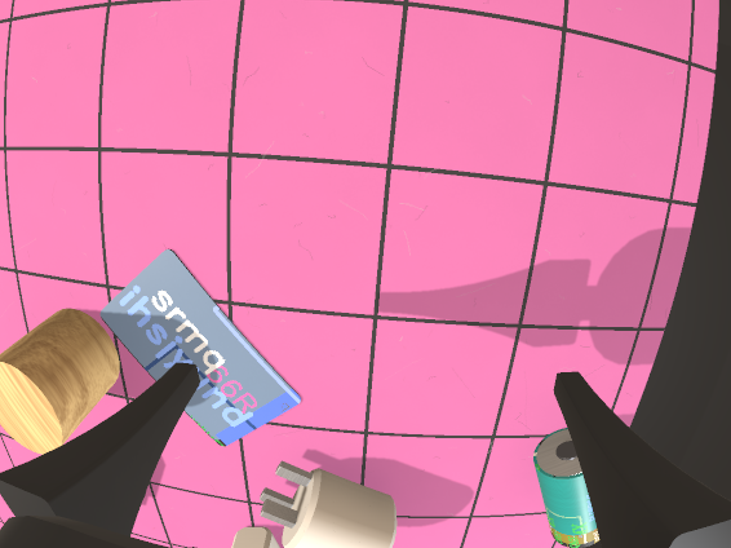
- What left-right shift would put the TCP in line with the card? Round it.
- 8 centimeters left
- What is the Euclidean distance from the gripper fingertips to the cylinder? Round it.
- 13 centimeters
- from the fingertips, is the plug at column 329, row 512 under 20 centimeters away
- Yes
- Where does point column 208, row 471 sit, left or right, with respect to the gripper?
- Left
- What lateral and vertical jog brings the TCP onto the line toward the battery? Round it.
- 8 centimeters right, 8 centimeters down
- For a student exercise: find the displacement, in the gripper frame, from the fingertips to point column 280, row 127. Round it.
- 4 centimeters left, 6 centimeters up, 6 centimeters forward
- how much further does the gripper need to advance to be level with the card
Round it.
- 5 centimeters
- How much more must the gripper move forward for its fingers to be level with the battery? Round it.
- 3 centimeters
